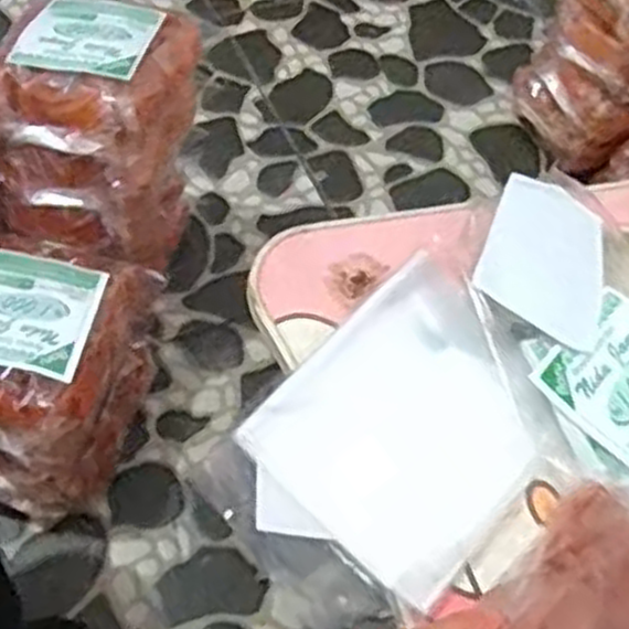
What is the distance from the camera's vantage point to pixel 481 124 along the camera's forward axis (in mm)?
972

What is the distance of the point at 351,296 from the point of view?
1.855 feet

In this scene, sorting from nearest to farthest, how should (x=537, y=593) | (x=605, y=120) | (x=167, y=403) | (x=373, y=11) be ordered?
1. (x=537, y=593)
2. (x=167, y=403)
3. (x=605, y=120)
4. (x=373, y=11)

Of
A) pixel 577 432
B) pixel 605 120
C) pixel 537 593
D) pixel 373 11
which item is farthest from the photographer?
pixel 373 11

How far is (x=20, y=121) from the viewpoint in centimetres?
56.4

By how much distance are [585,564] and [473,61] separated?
27.93 inches

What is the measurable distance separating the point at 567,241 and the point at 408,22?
0.56 metres

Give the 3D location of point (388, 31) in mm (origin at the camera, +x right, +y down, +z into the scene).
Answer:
(90, -343, 1017)

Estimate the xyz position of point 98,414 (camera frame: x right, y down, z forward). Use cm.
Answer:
(-17.3, 7.9, 68.2)

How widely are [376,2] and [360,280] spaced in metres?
0.59

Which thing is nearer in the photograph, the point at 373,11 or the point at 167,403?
the point at 167,403

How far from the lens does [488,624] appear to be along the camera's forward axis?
0.43 metres

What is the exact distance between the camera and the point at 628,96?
2.773 ft

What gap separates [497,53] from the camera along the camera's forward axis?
1.03m

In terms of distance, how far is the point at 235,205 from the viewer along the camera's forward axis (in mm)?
875

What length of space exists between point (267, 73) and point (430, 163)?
211 millimetres

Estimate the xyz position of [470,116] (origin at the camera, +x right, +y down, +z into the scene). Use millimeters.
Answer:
(175, -226, 976)

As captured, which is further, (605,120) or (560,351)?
(605,120)

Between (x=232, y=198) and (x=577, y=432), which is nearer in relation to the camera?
(x=577, y=432)

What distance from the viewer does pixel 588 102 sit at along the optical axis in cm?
87.3

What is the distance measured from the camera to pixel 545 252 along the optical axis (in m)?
0.55

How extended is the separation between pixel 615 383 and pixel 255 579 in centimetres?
32.0

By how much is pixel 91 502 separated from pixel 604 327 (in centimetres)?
41.2
